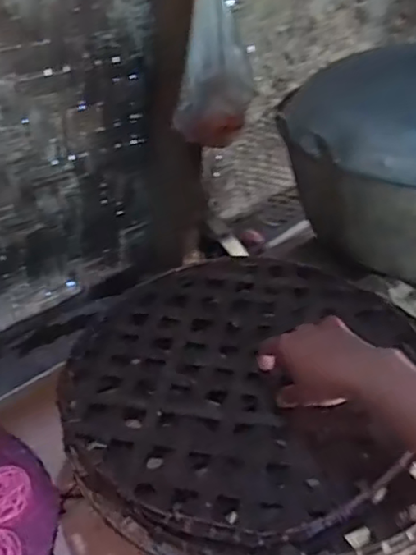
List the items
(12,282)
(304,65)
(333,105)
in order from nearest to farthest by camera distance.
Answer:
(333,105)
(12,282)
(304,65)

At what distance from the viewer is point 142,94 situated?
1.08 m

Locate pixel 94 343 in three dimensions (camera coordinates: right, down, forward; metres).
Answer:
(-0.132, 0.077, 0.694)

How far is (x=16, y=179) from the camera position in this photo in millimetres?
971

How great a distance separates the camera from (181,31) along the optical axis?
0.97 metres

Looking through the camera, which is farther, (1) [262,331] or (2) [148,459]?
(1) [262,331]

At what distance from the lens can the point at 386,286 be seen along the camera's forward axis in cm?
81.2

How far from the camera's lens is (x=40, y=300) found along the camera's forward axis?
110.4 centimetres

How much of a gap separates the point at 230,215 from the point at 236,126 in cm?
38.5

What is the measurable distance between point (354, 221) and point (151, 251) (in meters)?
0.52

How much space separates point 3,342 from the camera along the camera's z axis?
1069 millimetres

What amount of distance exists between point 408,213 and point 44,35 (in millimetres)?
586

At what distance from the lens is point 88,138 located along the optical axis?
1.05 meters

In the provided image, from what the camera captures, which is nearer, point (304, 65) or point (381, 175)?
point (381, 175)

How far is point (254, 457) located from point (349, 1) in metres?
1.23

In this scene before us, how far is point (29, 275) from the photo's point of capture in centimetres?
106.9

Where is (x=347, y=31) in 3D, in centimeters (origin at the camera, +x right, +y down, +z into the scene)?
(32.8, -58.0, 146.1)

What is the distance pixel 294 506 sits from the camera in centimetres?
54.0

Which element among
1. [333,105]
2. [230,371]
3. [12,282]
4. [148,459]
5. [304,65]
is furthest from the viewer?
[304,65]

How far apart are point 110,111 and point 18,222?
254mm

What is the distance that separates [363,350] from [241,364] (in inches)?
6.49

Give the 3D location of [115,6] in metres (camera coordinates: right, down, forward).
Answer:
(-0.151, -0.439, 0.980)

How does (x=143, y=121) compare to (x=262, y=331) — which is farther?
(x=143, y=121)
